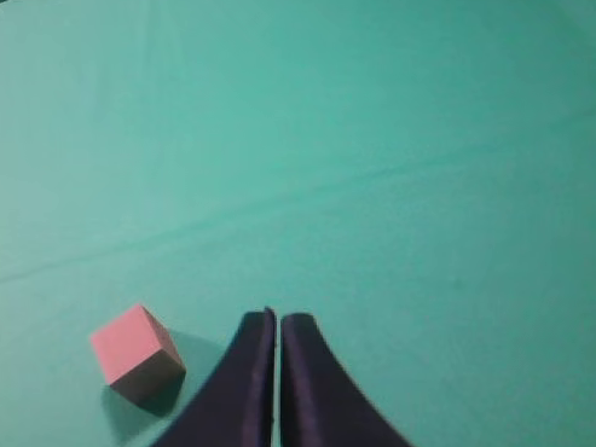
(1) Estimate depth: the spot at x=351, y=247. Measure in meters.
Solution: 0.327
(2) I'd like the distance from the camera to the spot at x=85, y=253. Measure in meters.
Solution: 0.374
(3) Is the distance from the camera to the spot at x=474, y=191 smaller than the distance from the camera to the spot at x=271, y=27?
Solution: yes
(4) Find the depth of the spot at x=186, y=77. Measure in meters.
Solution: 0.442
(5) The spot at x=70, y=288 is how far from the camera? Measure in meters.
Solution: 0.361
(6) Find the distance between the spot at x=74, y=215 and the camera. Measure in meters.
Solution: 0.394
